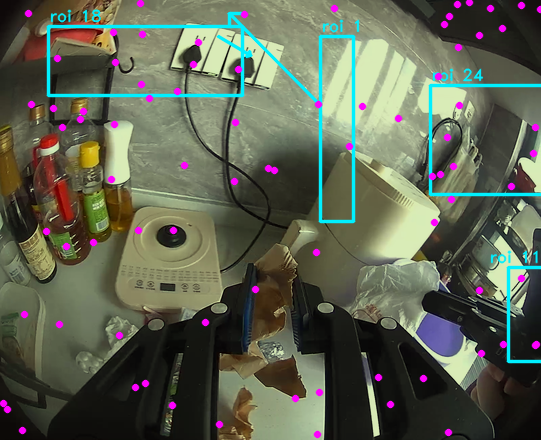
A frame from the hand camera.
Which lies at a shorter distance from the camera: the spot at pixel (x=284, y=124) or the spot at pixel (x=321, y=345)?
the spot at pixel (x=321, y=345)
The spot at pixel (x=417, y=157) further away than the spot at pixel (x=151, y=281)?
yes
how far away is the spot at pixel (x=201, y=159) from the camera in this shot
around 0.371 metres
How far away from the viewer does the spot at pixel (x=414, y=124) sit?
around 0.400 metres
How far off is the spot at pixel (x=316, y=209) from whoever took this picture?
around 0.379 metres
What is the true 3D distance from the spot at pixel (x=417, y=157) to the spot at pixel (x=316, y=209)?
around 0.380 metres
